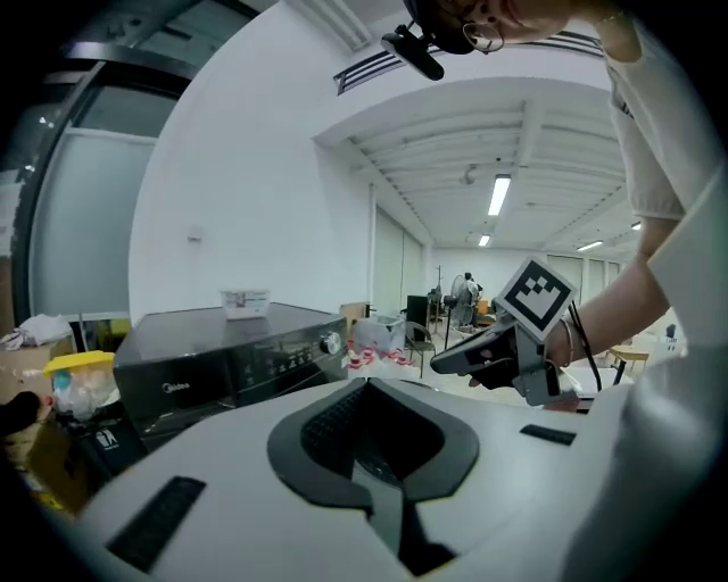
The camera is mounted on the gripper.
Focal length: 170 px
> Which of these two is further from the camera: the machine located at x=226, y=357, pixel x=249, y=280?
Probably pixel x=249, y=280.
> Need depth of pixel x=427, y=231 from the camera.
Looks like 4.69 metres.
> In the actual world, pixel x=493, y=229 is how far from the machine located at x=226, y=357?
I'd say 5.17 metres.
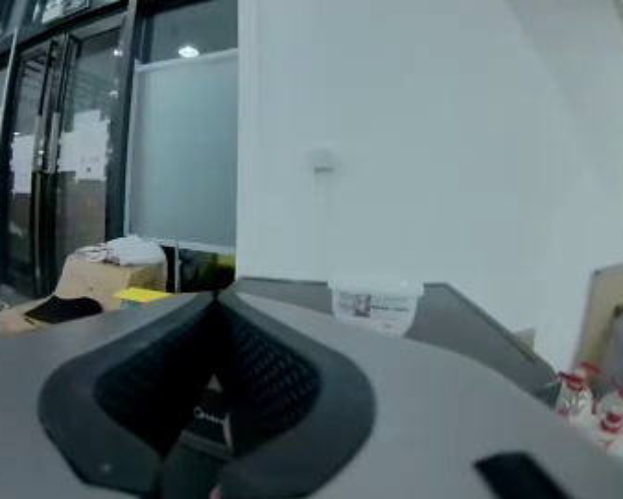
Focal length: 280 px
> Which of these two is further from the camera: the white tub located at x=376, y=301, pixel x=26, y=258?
Probably pixel x=26, y=258.
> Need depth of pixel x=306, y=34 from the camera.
Looks like 1.01 metres.
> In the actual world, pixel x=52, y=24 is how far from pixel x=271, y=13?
I'd say 2.25 metres.
